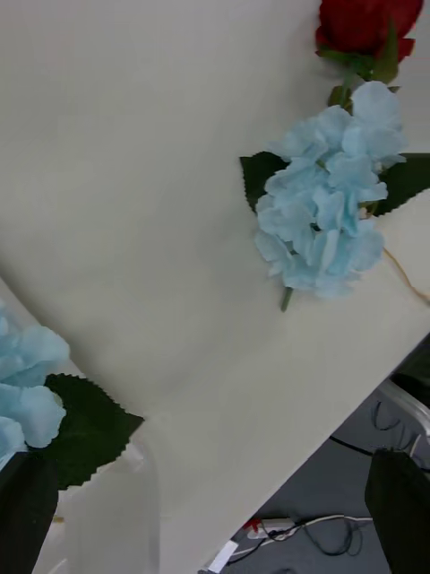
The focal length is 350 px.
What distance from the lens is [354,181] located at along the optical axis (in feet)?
0.846

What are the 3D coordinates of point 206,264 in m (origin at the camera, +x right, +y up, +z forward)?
(-0.006, 0.021, 0.324)

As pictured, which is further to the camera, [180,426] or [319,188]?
[180,426]

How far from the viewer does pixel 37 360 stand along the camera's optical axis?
0.212 meters

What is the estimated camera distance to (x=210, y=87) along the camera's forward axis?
300 millimetres

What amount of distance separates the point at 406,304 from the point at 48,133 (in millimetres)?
430

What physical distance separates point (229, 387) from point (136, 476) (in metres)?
0.120

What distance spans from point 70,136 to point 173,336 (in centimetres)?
18.4

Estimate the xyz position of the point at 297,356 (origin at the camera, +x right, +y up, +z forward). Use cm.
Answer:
(9.3, -7.6, 38.4)

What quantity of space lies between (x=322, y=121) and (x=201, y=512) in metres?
0.397

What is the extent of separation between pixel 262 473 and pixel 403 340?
0.243 m

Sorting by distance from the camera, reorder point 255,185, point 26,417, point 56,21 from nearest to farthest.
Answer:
point 26,417
point 56,21
point 255,185

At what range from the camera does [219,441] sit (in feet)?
1.186

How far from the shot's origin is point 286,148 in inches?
12.66

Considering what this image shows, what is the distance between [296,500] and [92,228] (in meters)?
1.619

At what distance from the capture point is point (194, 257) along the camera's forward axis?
319 millimetres

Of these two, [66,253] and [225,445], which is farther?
[225,445]

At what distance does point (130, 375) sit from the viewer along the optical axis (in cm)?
31.3

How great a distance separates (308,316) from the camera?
381 millimetres

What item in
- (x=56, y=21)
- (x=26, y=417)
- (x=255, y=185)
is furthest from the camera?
(x=255, y=185)

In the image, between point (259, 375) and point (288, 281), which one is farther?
point (259, 375)

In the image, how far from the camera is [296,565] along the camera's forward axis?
1.546m

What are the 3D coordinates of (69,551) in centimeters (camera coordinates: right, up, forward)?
(-10.6, -19.6, 25.7)
